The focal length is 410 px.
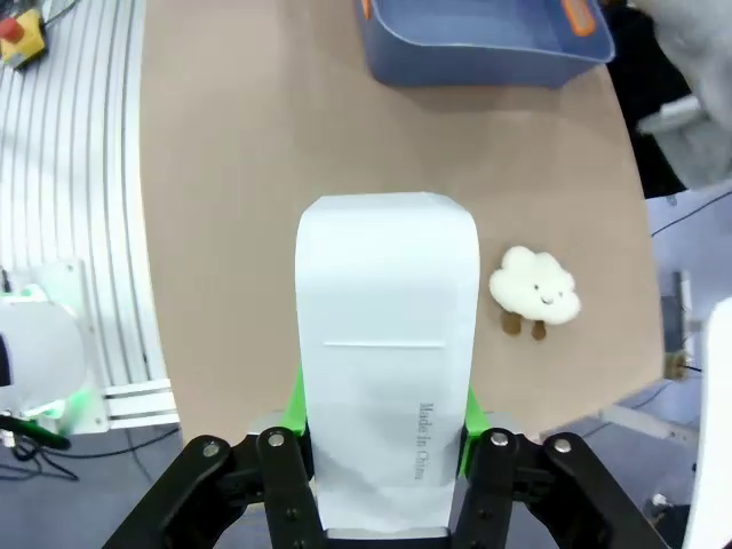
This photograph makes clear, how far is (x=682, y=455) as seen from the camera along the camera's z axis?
145.3cm

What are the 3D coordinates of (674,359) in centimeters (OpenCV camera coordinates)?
(84.2, 21.2, 90.5)

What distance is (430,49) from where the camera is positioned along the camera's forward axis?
319 millimetres

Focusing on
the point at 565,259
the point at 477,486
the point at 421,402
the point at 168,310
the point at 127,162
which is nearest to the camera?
the point at 477,486

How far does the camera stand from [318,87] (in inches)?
15.46

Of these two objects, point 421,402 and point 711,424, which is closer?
point 421,402

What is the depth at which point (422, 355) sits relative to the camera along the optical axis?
0.101 meters

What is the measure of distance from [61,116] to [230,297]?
0.452m

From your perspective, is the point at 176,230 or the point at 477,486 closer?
the point at 477,486

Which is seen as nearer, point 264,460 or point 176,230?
point 264,460

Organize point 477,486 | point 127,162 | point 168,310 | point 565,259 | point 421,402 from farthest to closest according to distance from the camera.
point 127,162, point 565,259, point 168,310, point 421,402, point 477,486

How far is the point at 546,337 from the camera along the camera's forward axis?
0.425 meters

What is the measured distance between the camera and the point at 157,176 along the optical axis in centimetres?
36.5

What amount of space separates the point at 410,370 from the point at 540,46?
0.497 meters

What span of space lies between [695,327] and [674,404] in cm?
36.0

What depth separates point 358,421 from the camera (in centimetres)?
10.8

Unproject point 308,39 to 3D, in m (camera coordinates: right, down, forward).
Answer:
(-0.063, -0.261, 0.392)

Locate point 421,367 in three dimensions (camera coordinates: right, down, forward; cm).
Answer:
(1.4, 2.1, 10.2)

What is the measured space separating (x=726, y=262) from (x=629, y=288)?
72.22 inches

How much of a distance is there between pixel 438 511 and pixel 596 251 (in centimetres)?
42.2

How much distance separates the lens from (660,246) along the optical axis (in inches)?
57.02

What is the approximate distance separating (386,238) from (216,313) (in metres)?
0.315

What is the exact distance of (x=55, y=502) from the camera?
104.0cm
